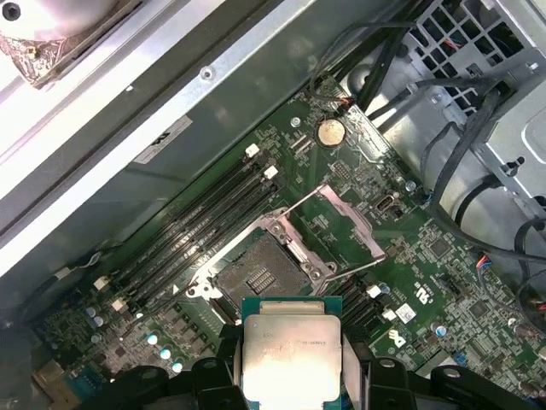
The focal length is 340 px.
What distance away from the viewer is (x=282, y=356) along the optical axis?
14.2 cm

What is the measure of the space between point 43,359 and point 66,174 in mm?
207

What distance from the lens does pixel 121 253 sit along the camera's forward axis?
0.862ft

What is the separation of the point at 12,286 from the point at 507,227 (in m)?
0.346

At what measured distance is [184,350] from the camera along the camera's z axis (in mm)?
266

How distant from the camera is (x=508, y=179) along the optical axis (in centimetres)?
18.4

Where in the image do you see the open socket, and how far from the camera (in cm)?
(261,278), 26.2 cm

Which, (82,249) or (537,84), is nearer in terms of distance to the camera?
(537,84)

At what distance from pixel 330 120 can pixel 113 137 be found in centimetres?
17.8

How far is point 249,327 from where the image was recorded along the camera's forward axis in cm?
14.2

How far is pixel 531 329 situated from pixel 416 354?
0.091 metres

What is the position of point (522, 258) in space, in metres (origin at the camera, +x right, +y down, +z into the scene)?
(0.184, 0.036, 0.246)

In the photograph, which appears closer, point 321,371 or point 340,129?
point 321,371

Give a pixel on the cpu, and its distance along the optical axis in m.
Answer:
[292,346], 0.143 m

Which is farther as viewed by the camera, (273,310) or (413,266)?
(413,266)

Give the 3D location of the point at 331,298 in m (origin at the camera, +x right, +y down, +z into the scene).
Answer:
(0.027, 0.041, 0.154)

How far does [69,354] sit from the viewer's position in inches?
10.25

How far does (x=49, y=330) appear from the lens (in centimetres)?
26.6

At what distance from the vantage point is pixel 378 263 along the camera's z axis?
0.264 meters
